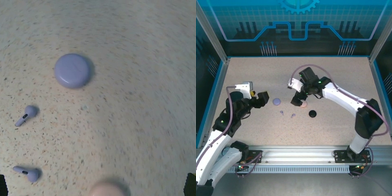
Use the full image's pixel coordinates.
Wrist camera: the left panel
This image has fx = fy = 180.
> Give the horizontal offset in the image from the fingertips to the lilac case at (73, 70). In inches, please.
1.1in to the left.
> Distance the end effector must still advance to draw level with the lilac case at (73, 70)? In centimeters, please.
18.0cm.
